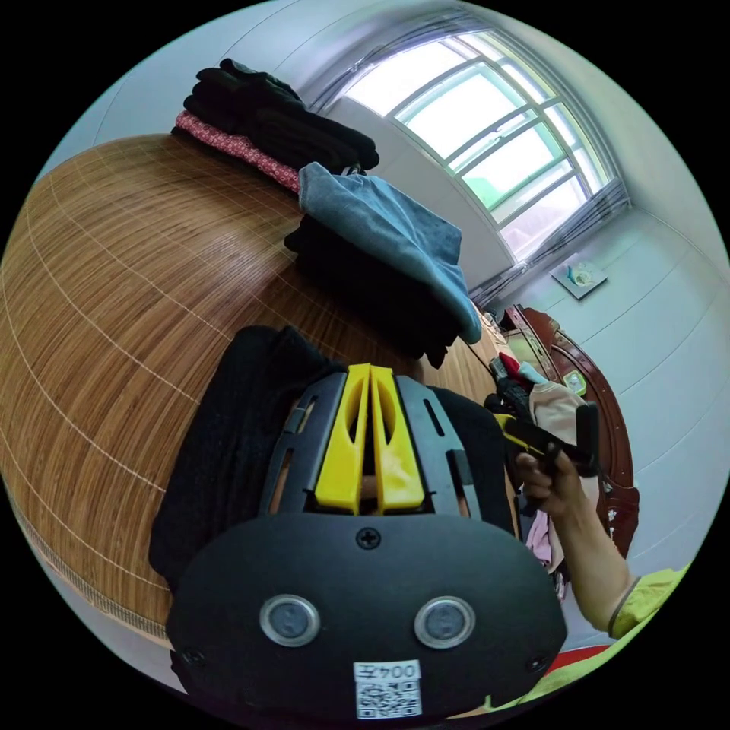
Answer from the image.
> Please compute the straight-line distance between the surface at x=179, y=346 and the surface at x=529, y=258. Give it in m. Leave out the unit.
3.03
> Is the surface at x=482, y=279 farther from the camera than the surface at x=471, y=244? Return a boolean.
true
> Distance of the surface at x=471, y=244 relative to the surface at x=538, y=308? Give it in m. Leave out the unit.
1.05
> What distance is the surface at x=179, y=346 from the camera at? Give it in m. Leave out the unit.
0.14
